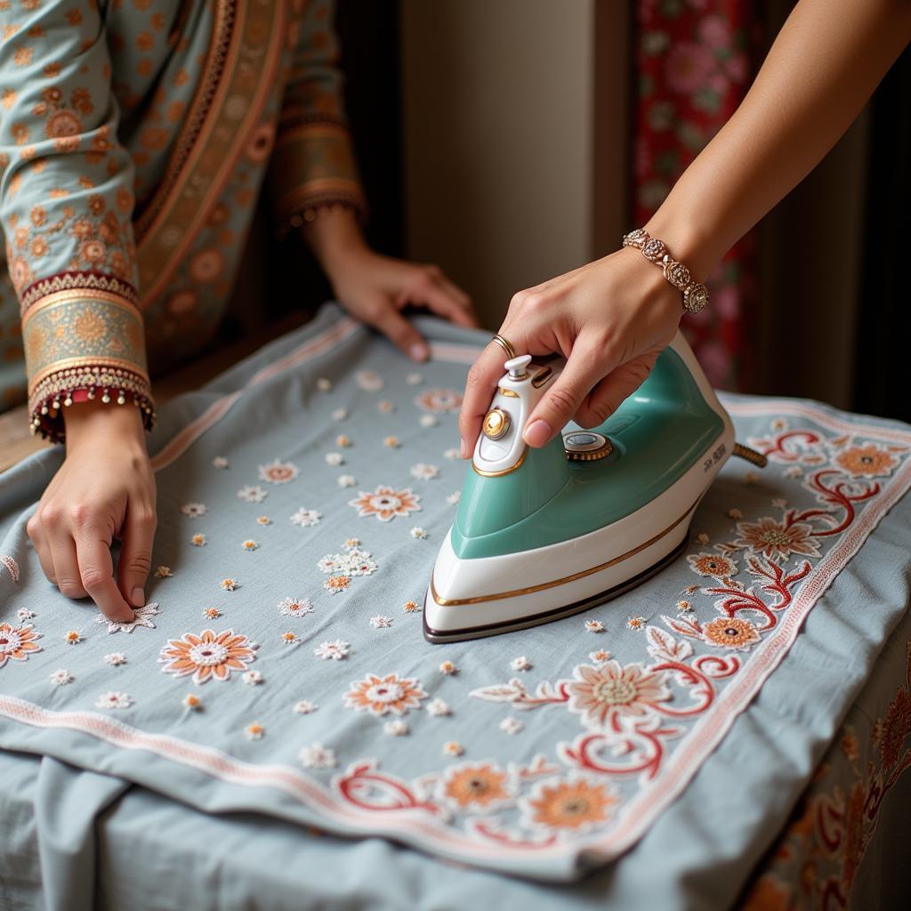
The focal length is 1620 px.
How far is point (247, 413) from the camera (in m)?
1.232
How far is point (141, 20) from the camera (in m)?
1.214
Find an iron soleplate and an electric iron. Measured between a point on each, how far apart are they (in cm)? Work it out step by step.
Iron soleplate: at (547, 614), depth ≈ 98.9 cm
Electric iron: at (576, 499), depth ≈ 100.9 cm
Offset across the image ≈ 7.2 cm
Depth offset = 100.9 − 98.9 = 2.0 cm
Distance = √(offset across the image² + depth offset²) = √(7.2² + 2.0²) = 7.5 cm
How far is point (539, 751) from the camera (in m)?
0.883
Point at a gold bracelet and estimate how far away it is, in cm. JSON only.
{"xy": [669, 268], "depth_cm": 102.4}
